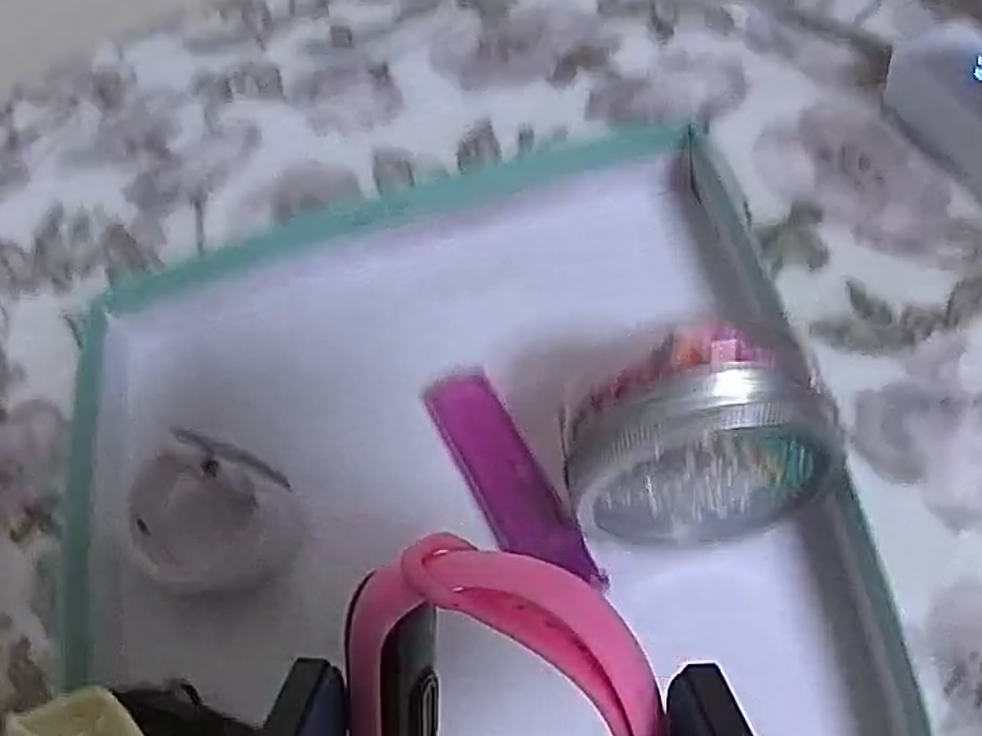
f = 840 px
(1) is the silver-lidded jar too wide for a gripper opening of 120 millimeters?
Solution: No.
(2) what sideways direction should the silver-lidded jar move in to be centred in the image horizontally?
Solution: Left.
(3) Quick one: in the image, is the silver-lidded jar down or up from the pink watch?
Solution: Up.
